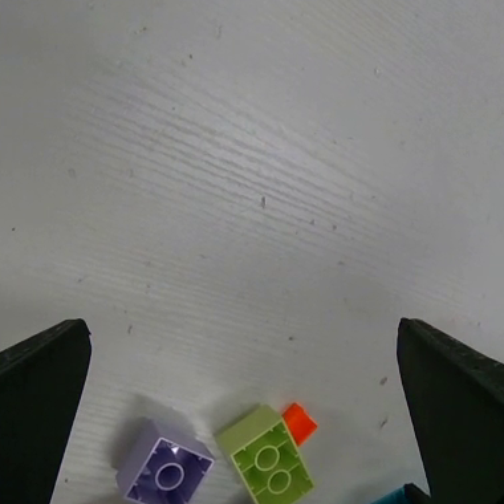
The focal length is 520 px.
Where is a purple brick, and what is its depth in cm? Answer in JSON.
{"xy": [163, 471], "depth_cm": 23.9}
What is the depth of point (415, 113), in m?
0.286
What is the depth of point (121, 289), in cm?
23.3
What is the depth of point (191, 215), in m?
0.241
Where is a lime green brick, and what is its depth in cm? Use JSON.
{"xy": [260, 446], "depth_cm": 25.2}
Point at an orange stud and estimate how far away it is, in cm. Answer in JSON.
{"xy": [301, 425], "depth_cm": 27.8}
